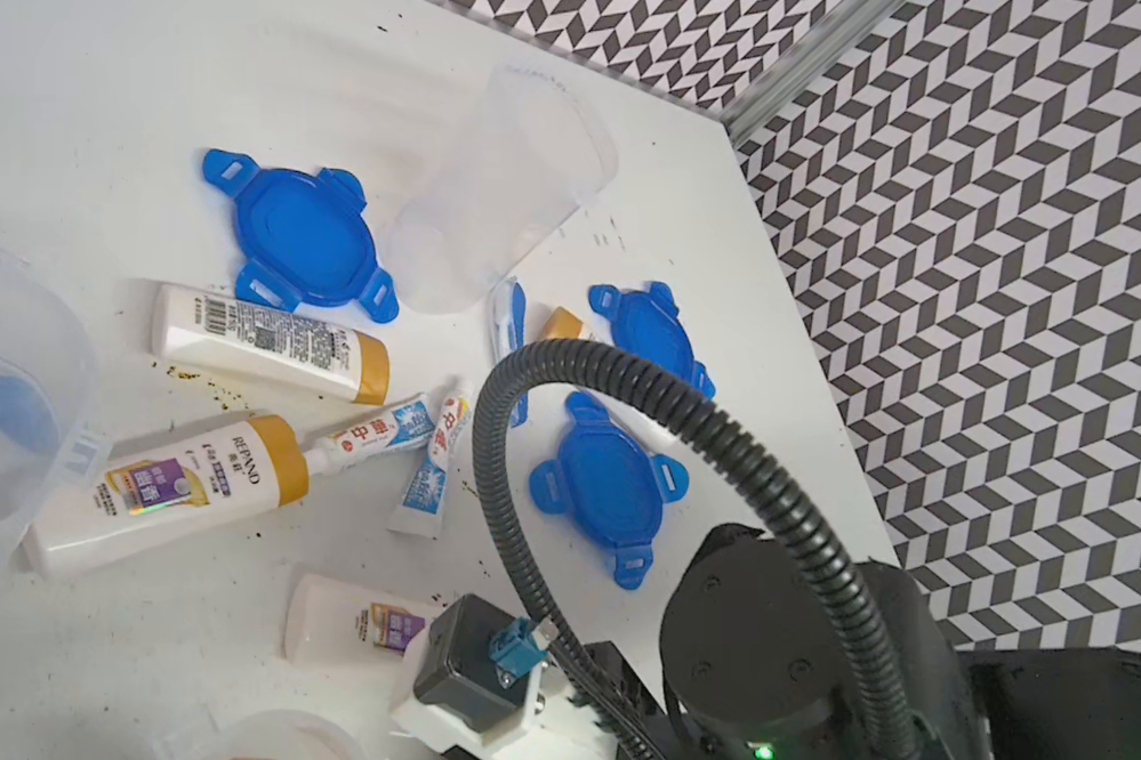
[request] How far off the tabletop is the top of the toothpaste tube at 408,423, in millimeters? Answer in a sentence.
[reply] It reaches 17 millimeters.
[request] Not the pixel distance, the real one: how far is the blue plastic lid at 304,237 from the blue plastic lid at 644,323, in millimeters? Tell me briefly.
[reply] About 295 millimeters.
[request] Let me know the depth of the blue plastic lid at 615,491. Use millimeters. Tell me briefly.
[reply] Depth: 518 millimeters.
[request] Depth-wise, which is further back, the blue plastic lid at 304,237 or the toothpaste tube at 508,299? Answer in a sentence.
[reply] The toothpaste tube is the farther one.
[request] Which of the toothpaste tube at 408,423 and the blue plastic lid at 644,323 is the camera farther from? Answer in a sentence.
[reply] The blue plastic lid lies farther out.
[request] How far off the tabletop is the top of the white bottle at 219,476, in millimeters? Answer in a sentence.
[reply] Its top is 24 millimeters up.
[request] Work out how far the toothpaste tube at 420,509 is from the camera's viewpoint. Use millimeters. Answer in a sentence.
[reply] I'd estimate 411 millimeters.
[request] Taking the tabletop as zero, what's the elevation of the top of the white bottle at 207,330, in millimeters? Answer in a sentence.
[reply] Its top is 25 millimeters up.
